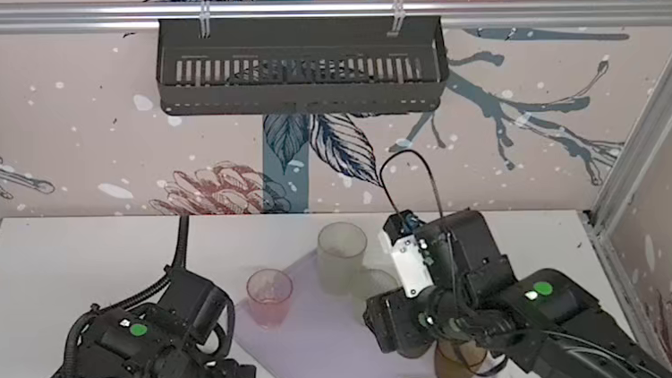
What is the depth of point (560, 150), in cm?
115.9
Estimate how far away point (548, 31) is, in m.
0.987
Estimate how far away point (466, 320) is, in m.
0.593
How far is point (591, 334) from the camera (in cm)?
52.5
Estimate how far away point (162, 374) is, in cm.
58.7
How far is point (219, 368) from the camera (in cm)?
73.8
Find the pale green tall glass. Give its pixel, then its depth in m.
(339, 242), 1.058 m
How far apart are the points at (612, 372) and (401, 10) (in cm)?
62.0
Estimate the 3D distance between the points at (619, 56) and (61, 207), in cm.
99.0
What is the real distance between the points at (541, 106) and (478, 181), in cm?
17.3
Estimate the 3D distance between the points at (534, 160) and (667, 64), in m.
0.245
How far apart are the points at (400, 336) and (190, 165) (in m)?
0.607
